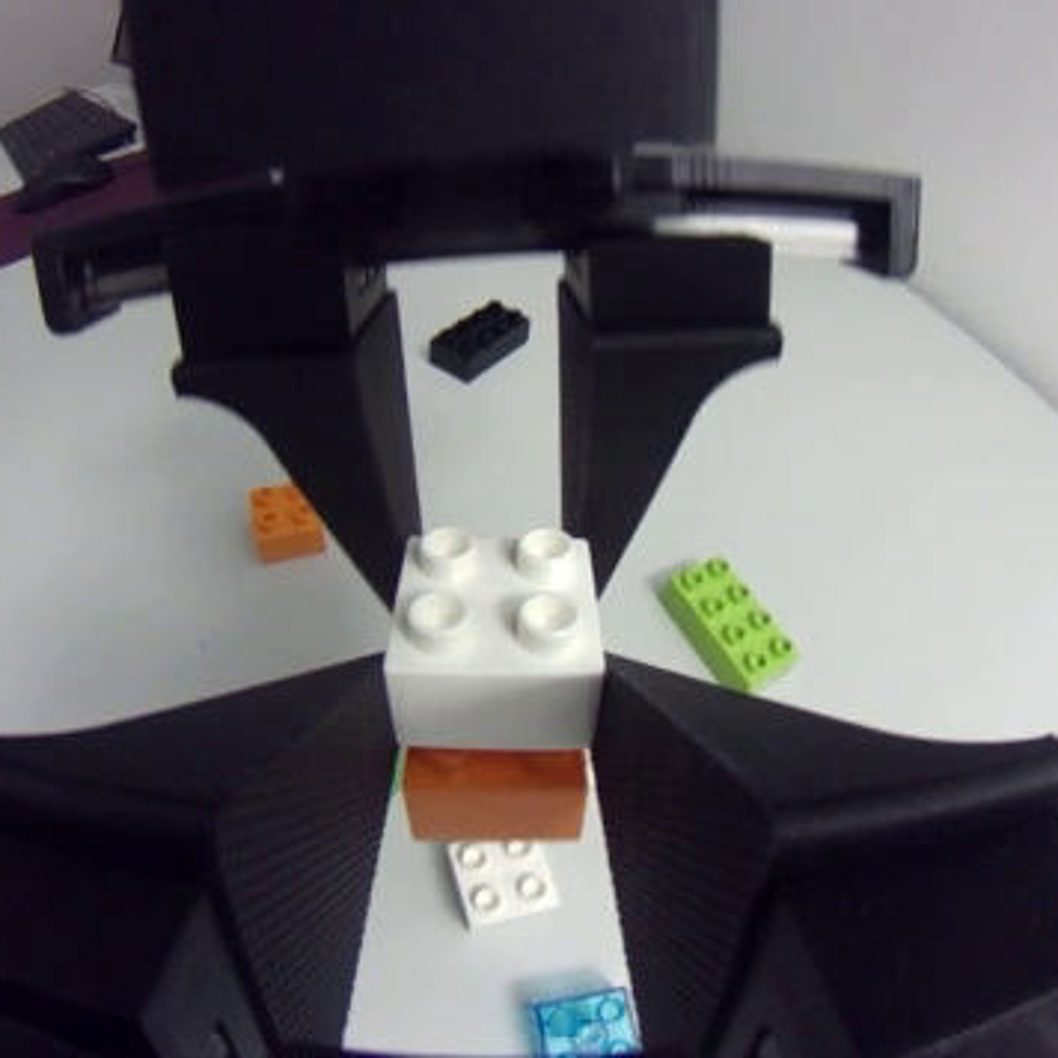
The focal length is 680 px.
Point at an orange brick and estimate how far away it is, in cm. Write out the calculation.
Location: (286, 533)
Edge pixels: (278, 484), (292, 558)
Size in pixels = √((292 − 278)² + (558 − 484)²) = 75 px
True size ≈ 3.5 cm
Depth = focal length × true size ÷ size in pixels = 680 × 3.5 ÷ 75 = 31.7 cm
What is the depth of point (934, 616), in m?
0.31
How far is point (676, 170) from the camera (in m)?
0.10
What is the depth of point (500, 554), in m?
0.11
